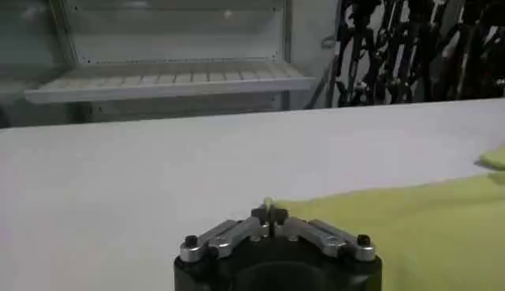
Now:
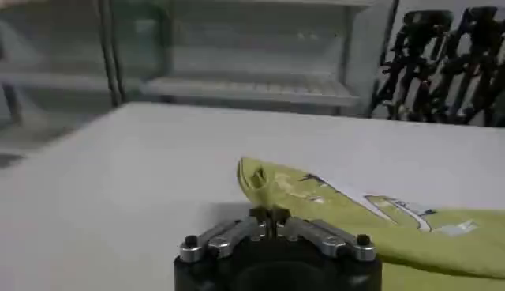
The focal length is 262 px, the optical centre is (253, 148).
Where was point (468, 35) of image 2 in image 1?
[406, 1]
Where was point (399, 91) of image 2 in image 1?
[350, 66]
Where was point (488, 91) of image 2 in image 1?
[424, 58]
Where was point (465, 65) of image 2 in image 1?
[405, 33]
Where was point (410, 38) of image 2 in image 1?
[354, 7]
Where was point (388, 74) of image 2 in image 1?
[337, 48]
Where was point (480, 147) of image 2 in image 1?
[492, 128]
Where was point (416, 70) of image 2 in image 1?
[363, 42]
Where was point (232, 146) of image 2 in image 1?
[183, 194]
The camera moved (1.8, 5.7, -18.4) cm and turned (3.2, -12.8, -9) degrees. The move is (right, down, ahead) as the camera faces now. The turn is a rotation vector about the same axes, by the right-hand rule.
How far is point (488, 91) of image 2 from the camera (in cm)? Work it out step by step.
Same point in image 1: (424, 58)
Lens distortion: small
Corrected for the turn = (424, 58) rotated by (-3.2, 12.8, 9) degrees = (534, 95)
Disparity in x = 534 - 488 = 46 px
Pixels from centre = 534 - 253 = 281 px
Depth = (focal length * move right - pixels from centre * move ahead) / disparity = (262 * 1.8 - 281 * (-18.4)) / 46 = (471.6 - (-5170.4)) / 46 = 5642 / 46 = 122.7 cm
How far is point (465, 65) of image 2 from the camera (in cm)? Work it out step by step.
Same point in image 1: (405, 33)
Lens distortion: small
Corrected for the turn = (405, 33) rotated by (-3.2, 12.8, 9) degrees = (511, 65)
Disparity in x = 511 - 465 = 46 px
Pixels from centre = 511 - 253 = 258 px
Depth = (focal length * move right - pixels from centre * move ahead) / disparity = (262 * 1.8 - 258 * (-18.4)) / 46 = (471.6 - (-4747.2)) / 46 = 5218.8 / 46 = 113.5 cm
